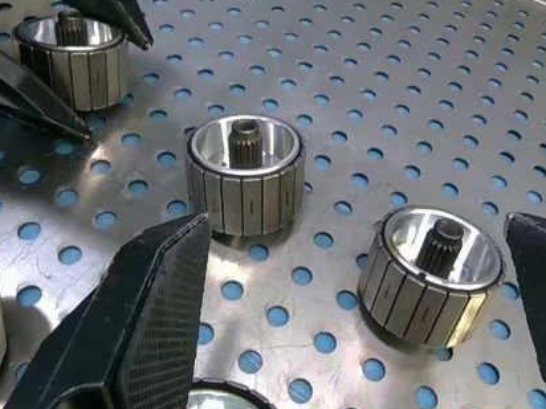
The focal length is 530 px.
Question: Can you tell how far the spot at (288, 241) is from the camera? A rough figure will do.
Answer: It's about 0.17 metres away.

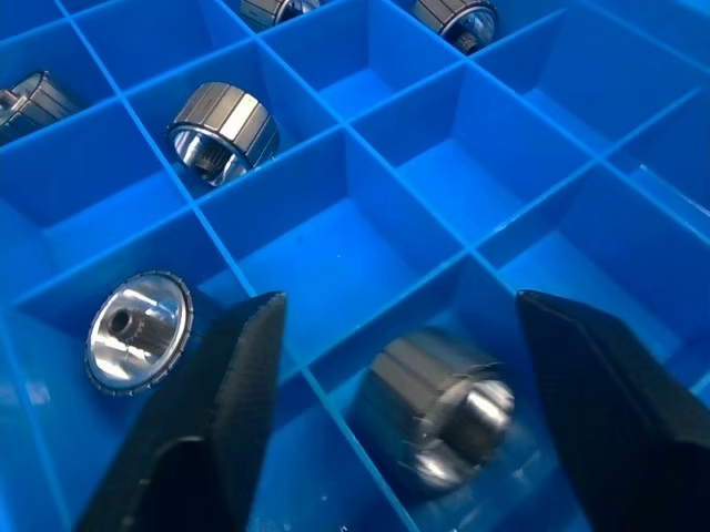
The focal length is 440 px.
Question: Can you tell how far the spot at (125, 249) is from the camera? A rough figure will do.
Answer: It's about 0.12 metres away.

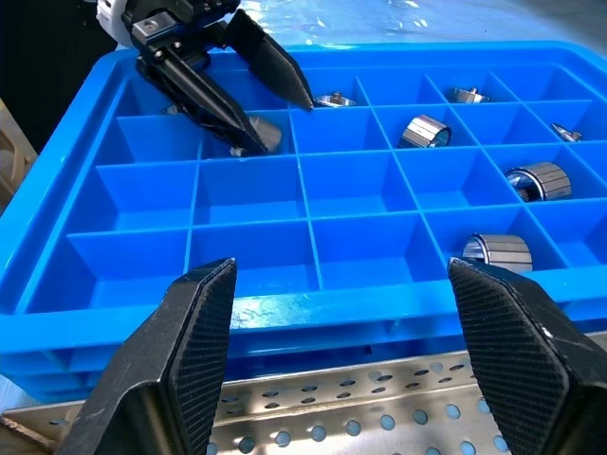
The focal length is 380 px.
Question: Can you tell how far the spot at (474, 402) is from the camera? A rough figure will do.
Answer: It's about 0.16 metres away.

